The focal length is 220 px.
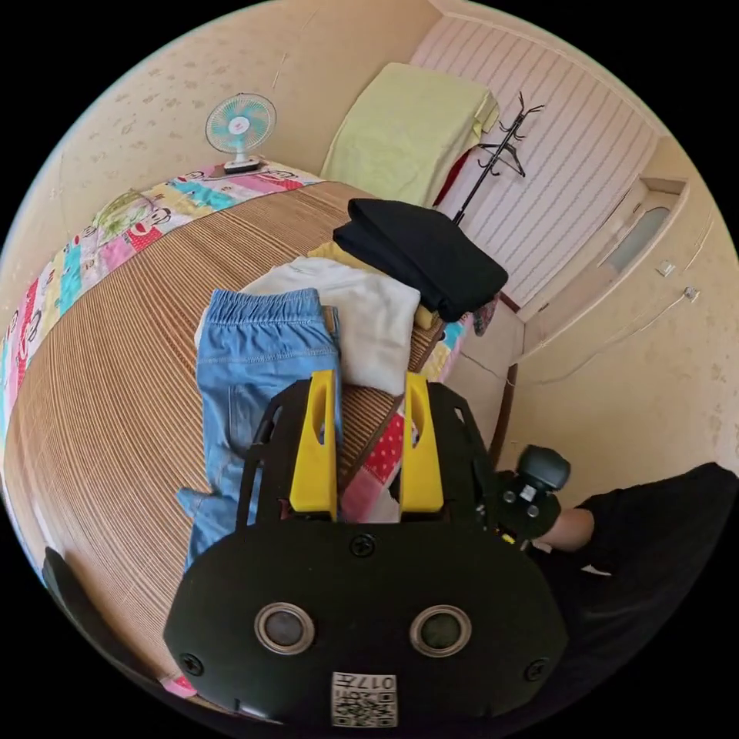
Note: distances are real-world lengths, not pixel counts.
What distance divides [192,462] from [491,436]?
136.4 cm

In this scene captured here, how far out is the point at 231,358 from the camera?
0.801 feet

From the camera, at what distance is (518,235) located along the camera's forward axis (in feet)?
4.839

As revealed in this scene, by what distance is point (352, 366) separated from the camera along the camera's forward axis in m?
0.304

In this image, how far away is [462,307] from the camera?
0.373 metres

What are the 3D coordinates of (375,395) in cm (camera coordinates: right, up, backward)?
(0.1, -2.8, -33.3)

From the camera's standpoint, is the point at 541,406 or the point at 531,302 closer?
the point at 541,406

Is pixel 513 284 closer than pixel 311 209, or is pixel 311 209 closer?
pixel 311 209

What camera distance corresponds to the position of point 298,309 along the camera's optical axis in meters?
0.253

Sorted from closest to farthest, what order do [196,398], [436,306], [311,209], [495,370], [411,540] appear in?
[411,540], [196,398], [436,306], [311,209], [495,370]

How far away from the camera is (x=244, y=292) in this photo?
0.284 meters

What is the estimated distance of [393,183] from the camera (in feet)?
3.938

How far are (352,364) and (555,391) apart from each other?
3.767 feet

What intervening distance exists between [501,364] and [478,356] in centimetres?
23.6

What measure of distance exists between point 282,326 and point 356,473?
21.0cm

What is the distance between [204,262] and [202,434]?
38.2cm

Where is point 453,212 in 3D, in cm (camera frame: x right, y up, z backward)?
(71.7, 148.7, -154.6)

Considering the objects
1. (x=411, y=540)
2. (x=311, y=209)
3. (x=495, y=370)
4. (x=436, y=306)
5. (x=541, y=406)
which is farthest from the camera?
(x=495, y=370)

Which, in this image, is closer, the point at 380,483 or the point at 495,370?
the point at 380,483

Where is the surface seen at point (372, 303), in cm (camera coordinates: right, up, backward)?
(-0.2, 11.9, -34.2)

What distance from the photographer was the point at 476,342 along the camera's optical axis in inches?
59.06

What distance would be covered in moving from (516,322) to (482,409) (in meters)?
1.266

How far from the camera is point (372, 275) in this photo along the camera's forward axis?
0.364m
